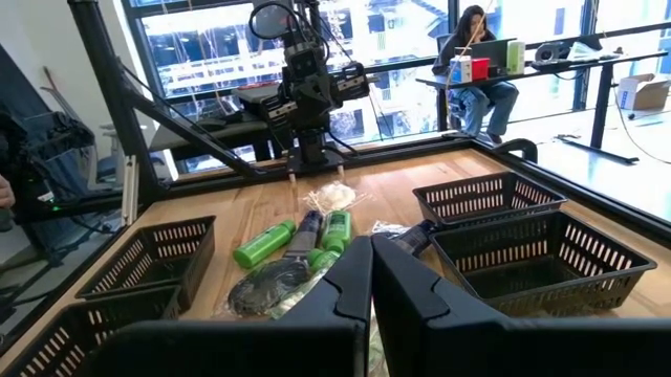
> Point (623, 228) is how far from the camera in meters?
Approximately 0.41 m.
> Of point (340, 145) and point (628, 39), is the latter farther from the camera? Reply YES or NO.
YES.
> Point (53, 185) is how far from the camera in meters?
Approximately 0.75 m.
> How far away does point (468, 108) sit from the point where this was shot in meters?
Approximately 2.82 m.
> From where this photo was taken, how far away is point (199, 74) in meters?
Approximately 3.45 m.
